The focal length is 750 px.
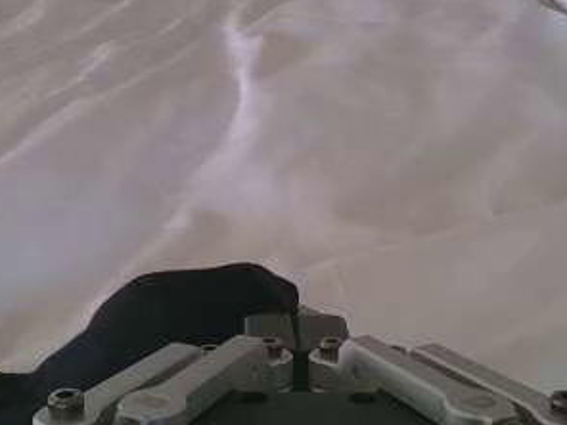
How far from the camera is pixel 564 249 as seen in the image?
0.266 metres

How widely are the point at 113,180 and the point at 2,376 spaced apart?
16.5cm

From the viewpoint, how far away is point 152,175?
1.343 feet

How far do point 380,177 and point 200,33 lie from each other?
15.15 inches

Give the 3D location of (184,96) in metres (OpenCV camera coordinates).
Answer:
(-0.067, -0.079, 0.503)

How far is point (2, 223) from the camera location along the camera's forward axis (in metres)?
0.379

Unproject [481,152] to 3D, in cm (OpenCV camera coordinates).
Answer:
(9.1, -2.8, 34.8)

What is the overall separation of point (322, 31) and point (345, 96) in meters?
0.147

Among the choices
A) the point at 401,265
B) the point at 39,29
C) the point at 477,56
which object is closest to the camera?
the point at 401,265

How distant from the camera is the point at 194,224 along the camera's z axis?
0.358 m

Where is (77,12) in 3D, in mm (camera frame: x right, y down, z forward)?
(-244, -238, 866)

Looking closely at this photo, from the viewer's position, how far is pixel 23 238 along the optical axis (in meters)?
0.367

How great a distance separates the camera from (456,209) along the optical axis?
31.2 cm

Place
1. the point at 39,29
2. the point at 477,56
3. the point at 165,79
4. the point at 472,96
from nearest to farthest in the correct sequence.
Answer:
the point at 472,96, the point at 477,56, the point at 165,79, the point at 39,29

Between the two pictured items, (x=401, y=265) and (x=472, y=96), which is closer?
(x=401, y=265)

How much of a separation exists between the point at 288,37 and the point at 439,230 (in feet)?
1.025

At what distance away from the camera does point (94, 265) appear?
34.6 centimetres

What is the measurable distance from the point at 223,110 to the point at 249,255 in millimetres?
170

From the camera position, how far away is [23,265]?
349mm

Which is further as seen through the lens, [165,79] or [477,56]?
[165,79]

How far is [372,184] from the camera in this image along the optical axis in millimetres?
343

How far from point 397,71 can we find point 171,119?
0.143 m

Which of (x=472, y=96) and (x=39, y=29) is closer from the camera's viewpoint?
(x=472, y=96)
